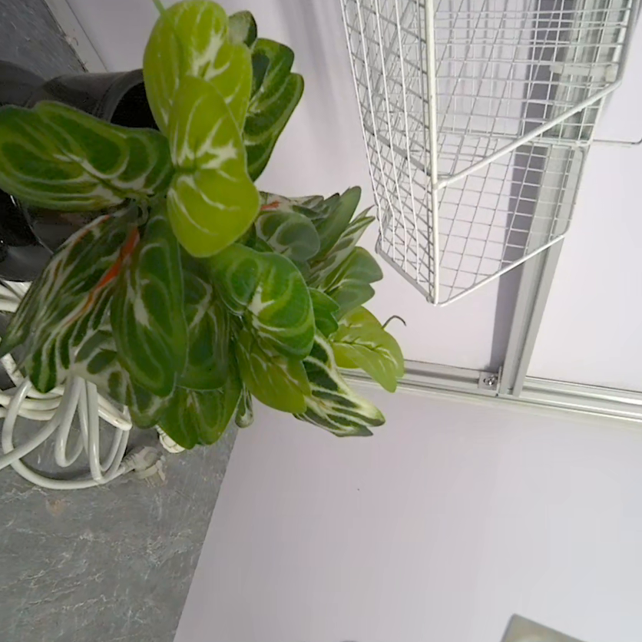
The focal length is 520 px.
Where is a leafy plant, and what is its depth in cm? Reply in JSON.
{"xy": [242, 313], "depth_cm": 18.6}
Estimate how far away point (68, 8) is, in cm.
39.8
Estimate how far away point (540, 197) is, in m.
0.439
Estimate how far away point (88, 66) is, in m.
0.424
